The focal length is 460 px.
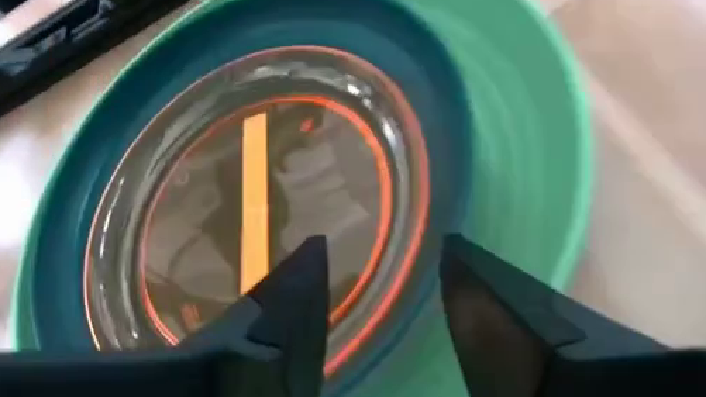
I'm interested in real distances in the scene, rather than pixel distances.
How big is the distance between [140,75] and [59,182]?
0.216 ft

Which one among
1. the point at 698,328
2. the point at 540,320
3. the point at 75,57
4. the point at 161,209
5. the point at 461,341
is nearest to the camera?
the point at 540,320

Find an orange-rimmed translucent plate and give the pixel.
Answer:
(255,210)

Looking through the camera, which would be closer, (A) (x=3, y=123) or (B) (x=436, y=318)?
(B) (x=436, y=318)

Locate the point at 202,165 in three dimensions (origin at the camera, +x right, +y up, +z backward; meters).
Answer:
(-0.072, 0.016, -0.214)

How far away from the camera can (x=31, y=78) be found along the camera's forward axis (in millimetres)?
361

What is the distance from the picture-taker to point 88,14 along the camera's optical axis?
367 mm

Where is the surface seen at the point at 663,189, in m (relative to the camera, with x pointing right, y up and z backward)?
(0.103, 0.003, -0.156)

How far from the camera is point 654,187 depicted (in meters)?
0.16

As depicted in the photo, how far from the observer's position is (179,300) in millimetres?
184

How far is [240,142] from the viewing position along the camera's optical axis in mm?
212

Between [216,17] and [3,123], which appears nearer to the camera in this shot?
[216,17]

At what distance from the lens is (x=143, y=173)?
8.54 inches

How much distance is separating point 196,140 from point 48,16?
279mm

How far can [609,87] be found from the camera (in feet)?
0.59

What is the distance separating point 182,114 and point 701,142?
21.5 cm

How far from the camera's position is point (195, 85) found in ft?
0.74
